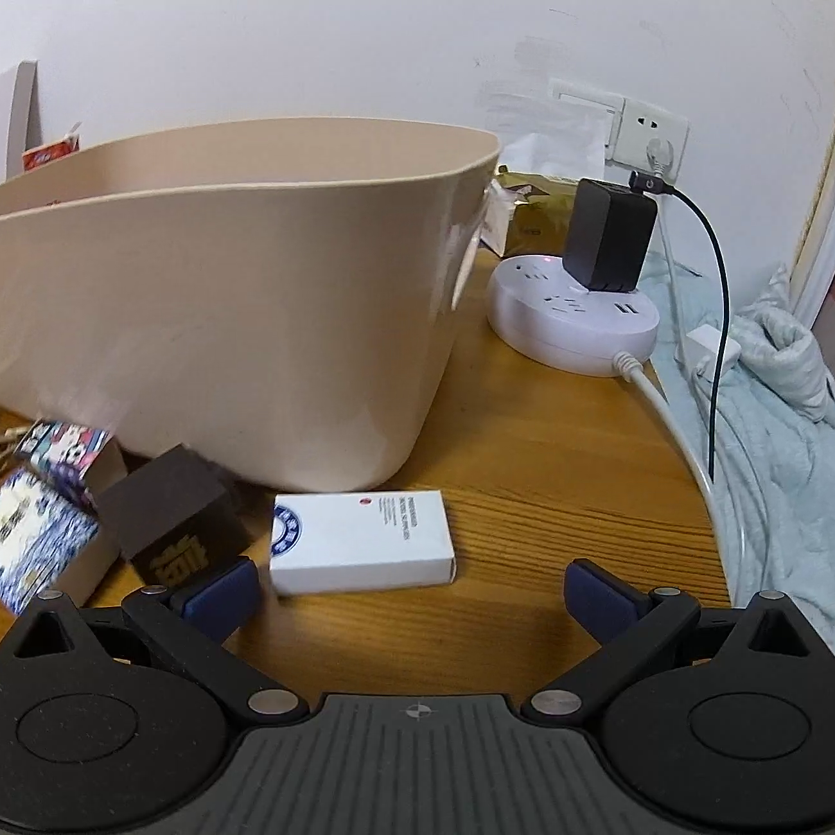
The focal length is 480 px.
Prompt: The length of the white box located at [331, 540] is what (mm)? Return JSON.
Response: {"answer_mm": 59}

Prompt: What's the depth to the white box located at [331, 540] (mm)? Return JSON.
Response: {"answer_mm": 152}

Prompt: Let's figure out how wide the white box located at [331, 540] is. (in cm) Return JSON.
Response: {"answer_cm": 3}

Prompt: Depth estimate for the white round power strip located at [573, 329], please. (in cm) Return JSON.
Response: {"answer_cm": 25}

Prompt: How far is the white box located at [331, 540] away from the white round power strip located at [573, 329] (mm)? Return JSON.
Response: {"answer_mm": 176}

